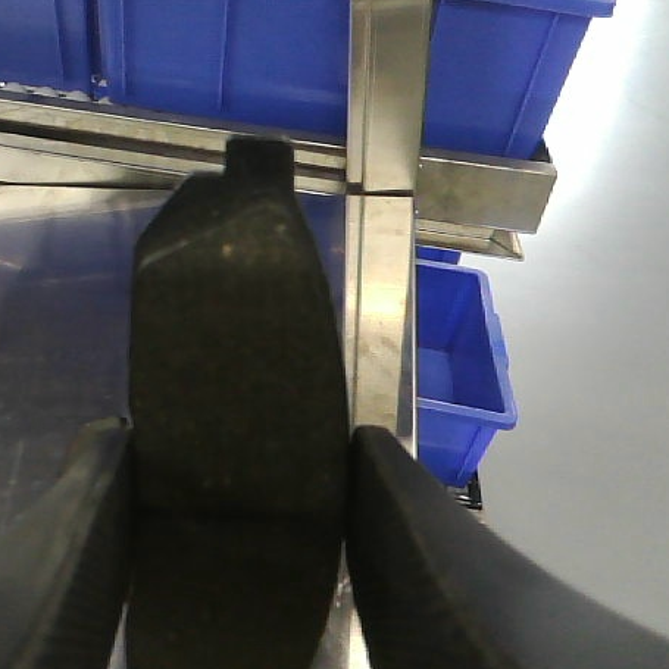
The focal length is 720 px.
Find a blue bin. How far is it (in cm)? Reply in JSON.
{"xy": [463, 418], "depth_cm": 110.4}
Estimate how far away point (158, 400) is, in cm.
11.1
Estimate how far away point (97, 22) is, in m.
0.770
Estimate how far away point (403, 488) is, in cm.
9.5
